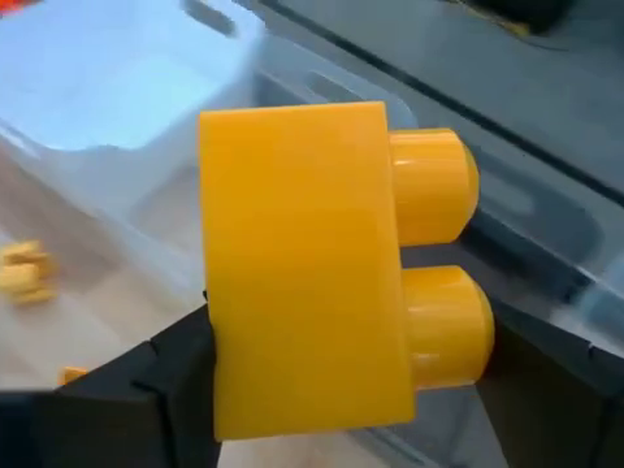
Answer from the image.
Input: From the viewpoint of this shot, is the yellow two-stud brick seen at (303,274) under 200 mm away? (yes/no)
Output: yes
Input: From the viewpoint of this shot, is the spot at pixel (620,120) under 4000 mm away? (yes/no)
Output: yes
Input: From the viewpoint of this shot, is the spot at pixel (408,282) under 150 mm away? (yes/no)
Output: yes
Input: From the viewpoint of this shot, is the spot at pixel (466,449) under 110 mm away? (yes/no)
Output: no
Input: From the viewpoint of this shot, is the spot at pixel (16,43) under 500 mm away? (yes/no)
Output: yes
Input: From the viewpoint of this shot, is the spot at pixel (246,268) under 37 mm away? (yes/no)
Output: no
